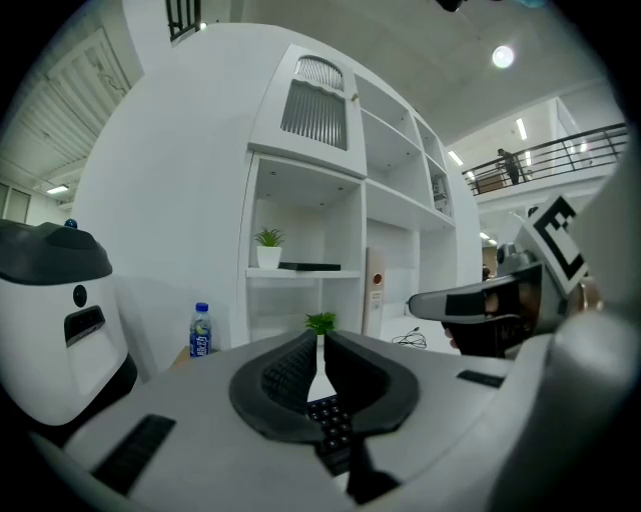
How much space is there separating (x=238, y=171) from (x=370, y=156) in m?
0.676

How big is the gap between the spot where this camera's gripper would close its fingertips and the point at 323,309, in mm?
443

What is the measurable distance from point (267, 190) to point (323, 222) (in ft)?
0.945

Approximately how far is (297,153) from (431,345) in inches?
28.04

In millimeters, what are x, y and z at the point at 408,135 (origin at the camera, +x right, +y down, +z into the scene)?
(469, -643, 612)

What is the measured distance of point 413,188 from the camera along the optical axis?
62.6cm

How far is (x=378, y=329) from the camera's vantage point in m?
0.367

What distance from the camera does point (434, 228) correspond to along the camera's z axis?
2.474ft

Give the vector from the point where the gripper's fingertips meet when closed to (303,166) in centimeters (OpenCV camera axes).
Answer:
(-4.5, -25.4, 20.0)

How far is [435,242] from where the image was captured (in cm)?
78.5

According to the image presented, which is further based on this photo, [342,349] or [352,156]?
[352,156]

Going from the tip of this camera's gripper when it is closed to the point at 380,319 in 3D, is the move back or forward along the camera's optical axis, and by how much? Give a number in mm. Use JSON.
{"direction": "forward", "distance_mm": 261}

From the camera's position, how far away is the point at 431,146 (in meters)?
0.733

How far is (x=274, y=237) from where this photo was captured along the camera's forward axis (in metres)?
0.333

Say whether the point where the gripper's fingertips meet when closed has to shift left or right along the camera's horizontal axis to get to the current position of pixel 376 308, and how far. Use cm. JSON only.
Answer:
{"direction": "right", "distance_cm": 13.6}

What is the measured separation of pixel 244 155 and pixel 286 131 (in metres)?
0.114

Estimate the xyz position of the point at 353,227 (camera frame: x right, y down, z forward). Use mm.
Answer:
(87, -75, 394)

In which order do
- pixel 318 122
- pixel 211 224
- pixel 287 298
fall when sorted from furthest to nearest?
pixel 287 298
pixel 318 122
pixel 211 224

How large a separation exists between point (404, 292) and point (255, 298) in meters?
0.806

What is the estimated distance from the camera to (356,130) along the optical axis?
367mm

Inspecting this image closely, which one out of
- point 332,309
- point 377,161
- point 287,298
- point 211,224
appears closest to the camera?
point 211,224

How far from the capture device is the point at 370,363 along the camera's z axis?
0.196 feet

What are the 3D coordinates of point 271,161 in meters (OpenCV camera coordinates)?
(-0.104, -0.202, 0.286)

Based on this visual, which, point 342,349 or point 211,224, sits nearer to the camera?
point 342,349

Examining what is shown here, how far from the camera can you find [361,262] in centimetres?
36.0

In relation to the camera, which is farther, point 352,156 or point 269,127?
point 352,156

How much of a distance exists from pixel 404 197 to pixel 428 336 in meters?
0.546
